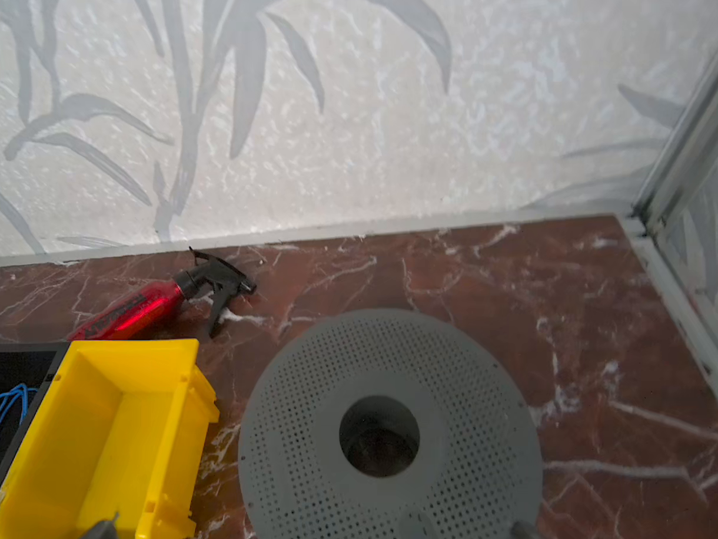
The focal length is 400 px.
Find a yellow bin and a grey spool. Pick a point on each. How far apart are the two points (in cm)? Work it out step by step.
Yellow bin: pixel (110, 447), depth ≈ 37.1 cm
Grey spool: pixel (381, 389), depth ≈ 29.9 cm
Offset in the image plane ≈ 24.7 cm
Depth offset = 37.1 - 29.9 = 7.2 cm
Distance = sqrt(offset in the image plane^2 + depth offset^2) = sqrt(24.7^2 + 7.2^2) = 25.7 cm
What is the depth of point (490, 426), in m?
0.267
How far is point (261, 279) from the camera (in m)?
0.466
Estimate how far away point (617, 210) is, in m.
0.457
